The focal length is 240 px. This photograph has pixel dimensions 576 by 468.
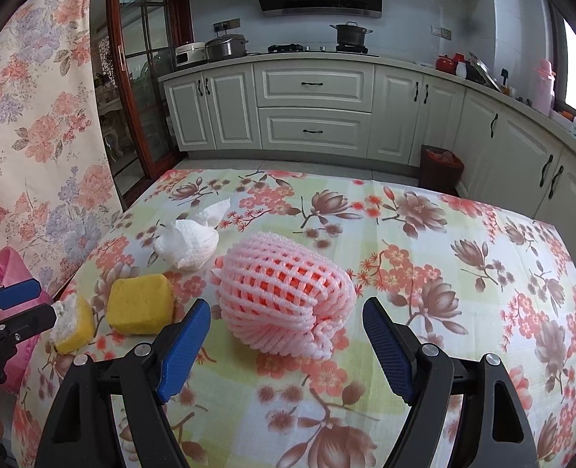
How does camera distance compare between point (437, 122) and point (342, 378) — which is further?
point (437, 122)

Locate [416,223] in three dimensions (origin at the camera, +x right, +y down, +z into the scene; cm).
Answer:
(15.8, -1.4, 26.2)

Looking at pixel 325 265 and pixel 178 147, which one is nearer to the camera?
pixel 325 265

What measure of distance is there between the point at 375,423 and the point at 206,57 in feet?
6.752

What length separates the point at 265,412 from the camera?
0.434ft

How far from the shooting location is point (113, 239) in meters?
0.276

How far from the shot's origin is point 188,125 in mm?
1602

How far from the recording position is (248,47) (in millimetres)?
1461

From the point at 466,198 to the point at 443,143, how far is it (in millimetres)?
411

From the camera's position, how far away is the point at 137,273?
9.08 inches

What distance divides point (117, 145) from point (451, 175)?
250.1 cm

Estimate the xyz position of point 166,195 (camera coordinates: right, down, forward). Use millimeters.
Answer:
(-195, -64, 342)

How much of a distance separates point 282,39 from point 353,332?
6.584 ft

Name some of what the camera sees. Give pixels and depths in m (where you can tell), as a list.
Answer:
- table (458, 295): 0.186 m
- net (285, 292)

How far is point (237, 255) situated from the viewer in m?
0.169

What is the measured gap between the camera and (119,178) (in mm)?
1654

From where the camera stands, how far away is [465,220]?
0.263 m

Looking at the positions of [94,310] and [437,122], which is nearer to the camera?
[94,310]
